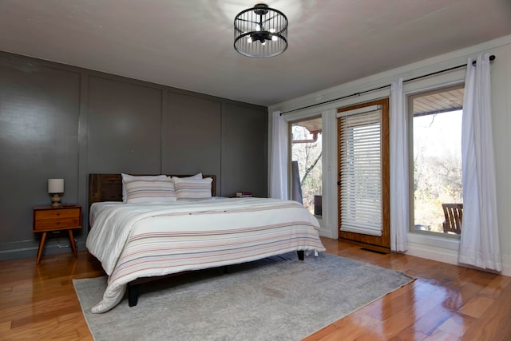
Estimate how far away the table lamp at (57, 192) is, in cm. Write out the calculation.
Endpoints: (55, 178), (55, 206)
Real span: about 34.2 cm
Apparent span = 206 - 178 = 28 px
Focal length: about 280 px
Depth = focal length * real span / apparent span = 280 * 34.2 / 28 = 342.0 cm
